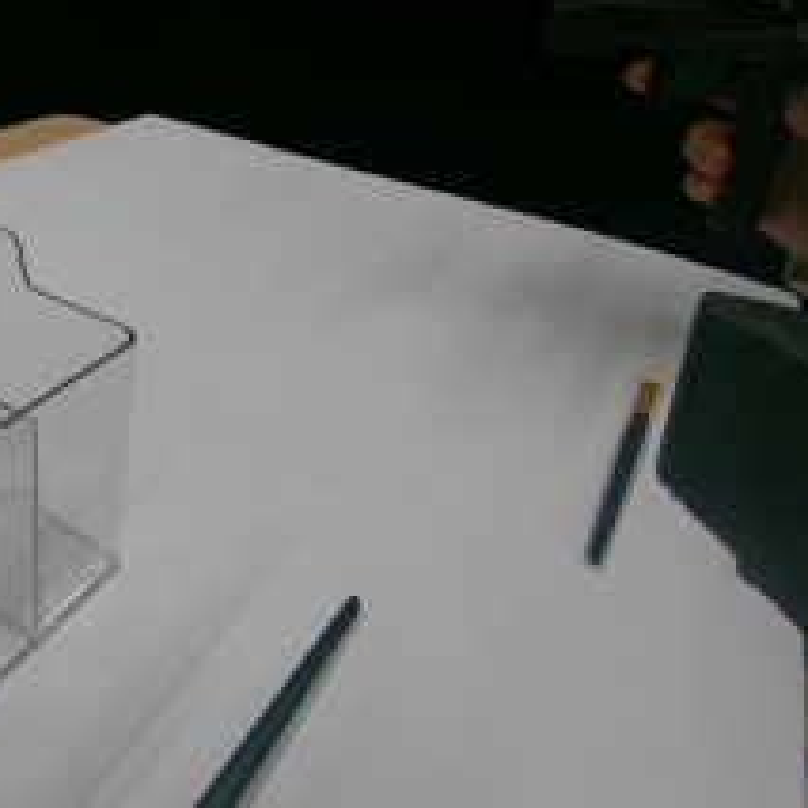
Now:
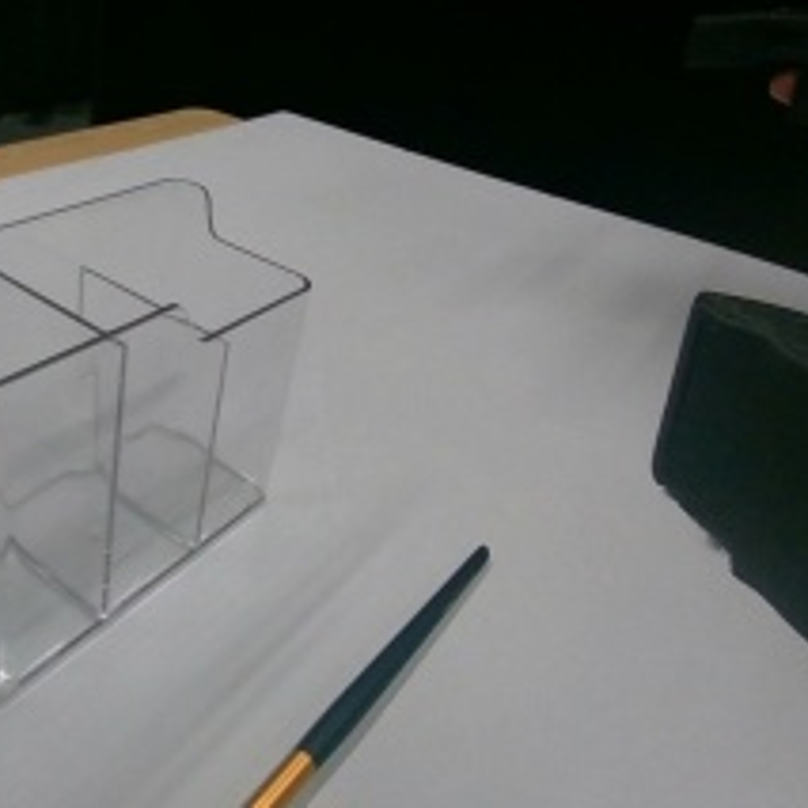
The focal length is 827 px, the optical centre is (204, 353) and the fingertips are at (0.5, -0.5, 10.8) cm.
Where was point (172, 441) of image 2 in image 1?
[5, 514]
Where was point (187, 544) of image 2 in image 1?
[28, 634]
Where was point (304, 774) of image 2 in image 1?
out of view
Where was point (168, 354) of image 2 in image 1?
out of view
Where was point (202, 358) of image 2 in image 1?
[3, 442]
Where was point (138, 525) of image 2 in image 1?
out of view
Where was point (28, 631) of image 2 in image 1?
out of view
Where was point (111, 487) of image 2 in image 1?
out of view
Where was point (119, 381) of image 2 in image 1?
out of view
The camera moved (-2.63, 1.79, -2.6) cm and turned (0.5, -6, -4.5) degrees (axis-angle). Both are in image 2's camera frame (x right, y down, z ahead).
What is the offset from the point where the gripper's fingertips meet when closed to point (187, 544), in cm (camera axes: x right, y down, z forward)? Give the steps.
Match in image 1: (28, 634)
Lens distortion: small
Corrected for the turn = (28, 634) rotated by (-0.5, 6, 4.5) degrees = (95, 626)
Parallax in x = 95 - 187 = -92 px
Pixels from centre = 95 - 204 = -109 px
Depth = (focal length * move right - pixels from centre * move ahead) / parallax = (827 * (-2.63) - (-109) * (-2.6)) / (-92) = (-2175.01 - 283.4) / (-92) = -2458.41 / (-92) = 26.7 cm
Right of the camera = (x - centre x) * depth / focal length = (187 - 204) * 26.7 / 827 = -0.5 cm
Down from the camera = (y - centre y) * depth / focal length = (544 - 353) * 26.7 / 827 = 6.2 cm
From the fingertips = (right, down, depth) - fingertips = (-0.5, 6.2, 26.7) - (0.5, -0.5, 10.8) = (-1.0, 6.7, 15.9) cm
Between the fingers? no
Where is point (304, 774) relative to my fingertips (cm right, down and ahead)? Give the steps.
Match in image 1: out of view, so can't triangulate
Depth ≈ 19.9 cm
Right of the camera = (x - centre x) * depth / focal length = (304 - 204) * 19.9 / 827 = 2.4 cm
Down from the camera = (y - centre y) * depth / focal length = (774 - 353) * 19.9 / 827 = 10.1 cm
From the fingertips = (right, down, depth) - fingertips = (2.4, 10.1, 19.9) - (0.5, -0.5, 10.8) = (1.9, 10.6, 9.1) cm
Between the fingers? no
